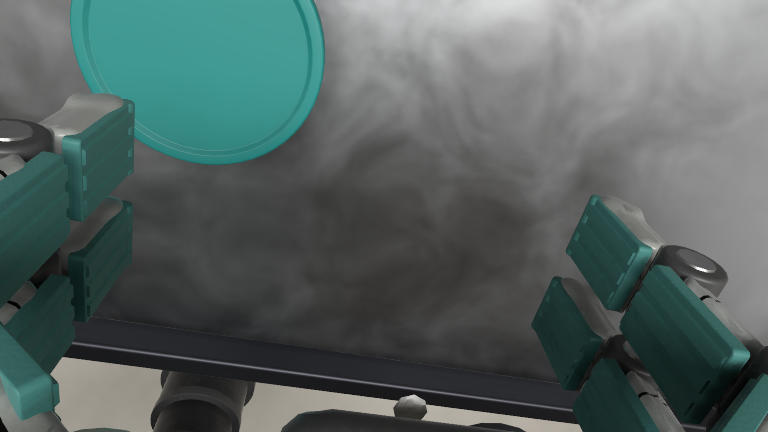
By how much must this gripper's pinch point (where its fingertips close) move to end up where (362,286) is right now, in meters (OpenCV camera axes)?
(-0.006, 0.041, 0.184)

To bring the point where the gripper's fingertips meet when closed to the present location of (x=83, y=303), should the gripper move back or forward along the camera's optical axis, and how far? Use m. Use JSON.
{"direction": "back", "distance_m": 0.026}

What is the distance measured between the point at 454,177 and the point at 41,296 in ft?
0.738

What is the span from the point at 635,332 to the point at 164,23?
0.681 feet

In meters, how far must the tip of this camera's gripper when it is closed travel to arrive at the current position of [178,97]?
0.133

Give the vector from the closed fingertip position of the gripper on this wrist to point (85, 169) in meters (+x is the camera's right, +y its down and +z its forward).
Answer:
(-0.054, -0.013, -0.040)

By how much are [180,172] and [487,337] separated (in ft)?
0.718

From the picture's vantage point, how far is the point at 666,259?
4.75 inches

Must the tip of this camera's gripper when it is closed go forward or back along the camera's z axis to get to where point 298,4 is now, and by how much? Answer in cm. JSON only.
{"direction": "forward", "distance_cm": 7.0}

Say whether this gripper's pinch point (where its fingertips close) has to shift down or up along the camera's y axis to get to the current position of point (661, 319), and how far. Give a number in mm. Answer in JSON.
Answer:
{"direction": "down", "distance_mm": 19}

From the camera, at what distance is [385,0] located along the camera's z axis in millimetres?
253

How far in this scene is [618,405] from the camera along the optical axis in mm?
121

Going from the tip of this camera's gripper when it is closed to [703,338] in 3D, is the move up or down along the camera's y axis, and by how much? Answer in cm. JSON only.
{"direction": "down", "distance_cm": 2.0}

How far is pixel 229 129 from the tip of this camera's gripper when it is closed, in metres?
0.122

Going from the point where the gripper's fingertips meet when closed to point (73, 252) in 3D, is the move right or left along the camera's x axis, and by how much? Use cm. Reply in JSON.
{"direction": "left", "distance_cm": 6.2}

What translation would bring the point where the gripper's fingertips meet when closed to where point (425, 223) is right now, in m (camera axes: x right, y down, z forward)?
(0.031, 0.001, 0.164)

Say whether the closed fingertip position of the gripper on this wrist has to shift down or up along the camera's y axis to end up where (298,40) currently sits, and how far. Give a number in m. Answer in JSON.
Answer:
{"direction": "up", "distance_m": 0.077}

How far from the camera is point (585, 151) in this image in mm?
296

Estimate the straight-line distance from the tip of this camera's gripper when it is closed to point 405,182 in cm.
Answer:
15.3

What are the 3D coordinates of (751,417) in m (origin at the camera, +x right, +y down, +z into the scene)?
(0.054, 0.030, 0.080)
